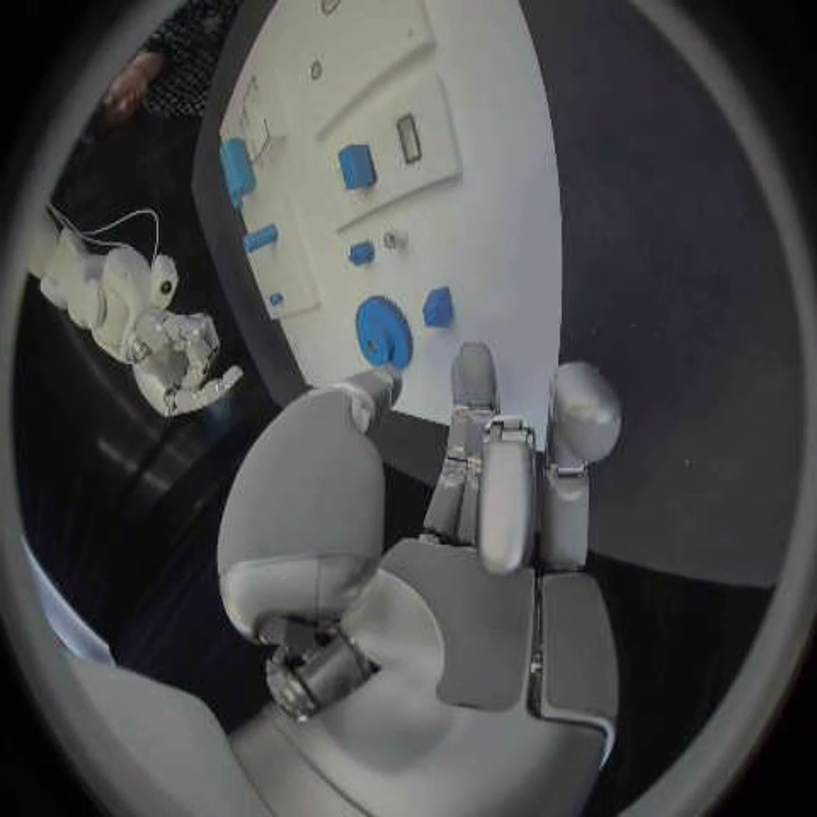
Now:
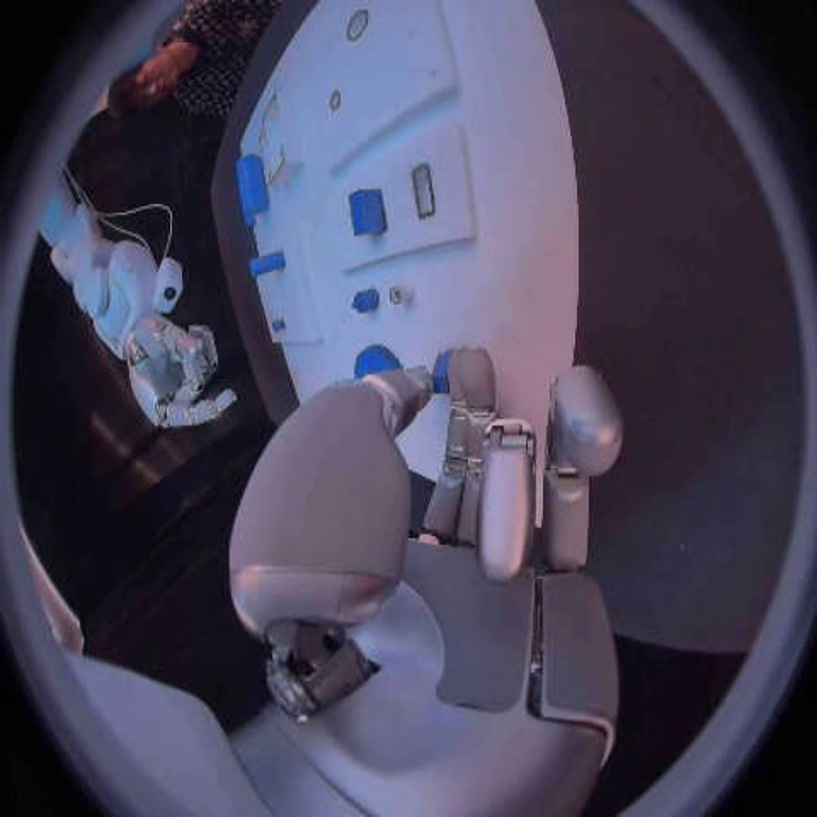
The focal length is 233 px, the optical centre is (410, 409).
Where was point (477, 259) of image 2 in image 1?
[464, 195]
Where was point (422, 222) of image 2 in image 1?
[410, 167]
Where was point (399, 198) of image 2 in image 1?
[386, 149]
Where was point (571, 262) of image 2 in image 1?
[552, 187]
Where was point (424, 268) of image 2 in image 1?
[415, 211]
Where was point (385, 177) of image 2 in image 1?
[371, 132]
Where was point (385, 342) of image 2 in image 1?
[383, 292]
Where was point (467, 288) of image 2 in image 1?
[457, 223]
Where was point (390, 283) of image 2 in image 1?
[384, 230]
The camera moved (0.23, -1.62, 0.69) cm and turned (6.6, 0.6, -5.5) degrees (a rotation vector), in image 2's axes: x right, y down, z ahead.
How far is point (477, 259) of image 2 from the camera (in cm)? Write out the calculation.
Same point in image 1: (464, 195)
Lens distortion: too large to triangulate
Estimated depth ≈ 11.3 cm
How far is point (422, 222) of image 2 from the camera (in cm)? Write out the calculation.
Same point in image 1: (410, 167)
Lens distortion: too large to triangulate
Estimated depth ≈ 11.6 cm
